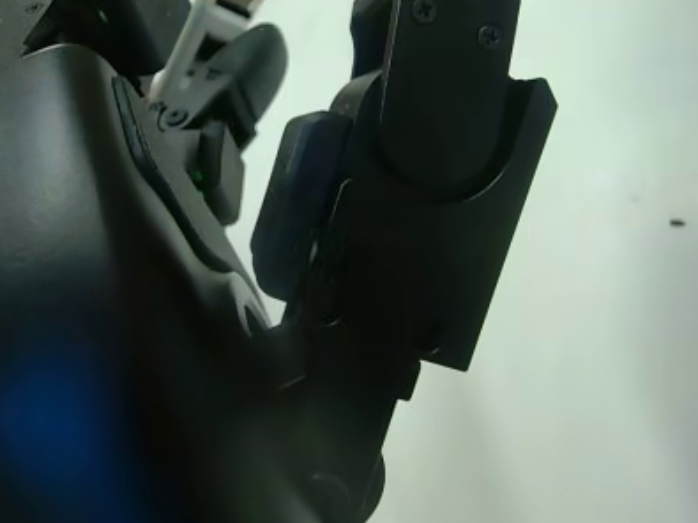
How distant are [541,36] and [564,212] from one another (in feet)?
0.303

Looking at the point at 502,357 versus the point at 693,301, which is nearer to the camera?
the point at 693,301

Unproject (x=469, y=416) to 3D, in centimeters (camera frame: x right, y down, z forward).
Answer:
(5.0, 6.5, 24.5)

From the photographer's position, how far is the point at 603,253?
0.209m

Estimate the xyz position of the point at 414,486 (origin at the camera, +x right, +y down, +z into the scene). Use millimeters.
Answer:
(28, 101, 261)

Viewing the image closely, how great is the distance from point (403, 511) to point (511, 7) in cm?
24.2

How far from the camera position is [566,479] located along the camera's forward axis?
0.670 ft

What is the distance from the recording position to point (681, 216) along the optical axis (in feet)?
0.618

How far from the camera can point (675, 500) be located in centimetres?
17.6

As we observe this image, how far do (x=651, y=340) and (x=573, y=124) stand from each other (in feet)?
0.299

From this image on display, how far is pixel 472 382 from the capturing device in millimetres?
246

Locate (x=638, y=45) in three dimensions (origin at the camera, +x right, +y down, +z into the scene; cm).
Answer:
(11.3, -8.5, 21.1)

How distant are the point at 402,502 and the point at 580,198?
0.158 meters

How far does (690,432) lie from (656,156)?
9.0cm

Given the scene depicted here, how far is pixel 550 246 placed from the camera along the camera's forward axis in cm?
22.8

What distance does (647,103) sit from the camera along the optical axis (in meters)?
0.205

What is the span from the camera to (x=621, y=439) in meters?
0.193

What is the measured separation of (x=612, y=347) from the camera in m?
0.200

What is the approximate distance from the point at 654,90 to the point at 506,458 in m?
0.150
